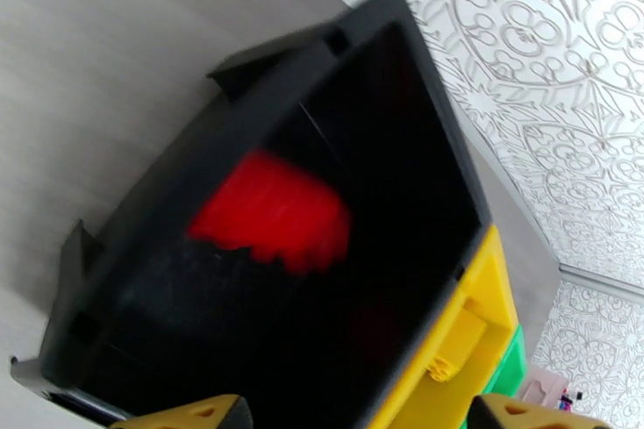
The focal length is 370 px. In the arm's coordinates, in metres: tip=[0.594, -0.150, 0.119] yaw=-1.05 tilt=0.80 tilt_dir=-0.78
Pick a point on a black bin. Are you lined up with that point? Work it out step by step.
Black bin: at (247, 343)
Going straight down, the gripper lands at: (198, 305)
Offset right in the image ≈ 0.023 m
Offset up in the image ≈ -0.028 m
Image right, in the arm's axes = (cos(yaw), sin(yaw)) = (cos(-1.05), sin(-1.05)) = (0.498, -0.867)
Image up, in the arm's axes = (-sin(yaw), cos(yaw)) = (0.867, 0.498)
Move = offset right * image right + offset up * image up = 0.023 * (0.498, -0.867) + (-0.028) * (0.867, 0.498) = (-0.013, -0.034) m
Target = tip + move = (0.594, -0.150) + (-0.013, -0.034) = (0.581, -0.184) m
Distance to move = sqrt((-0.013)^2 + (-0.034)^2) = 0.036 m
Lined up (within 0.02 m)? 0.036 >= 0.02, so no
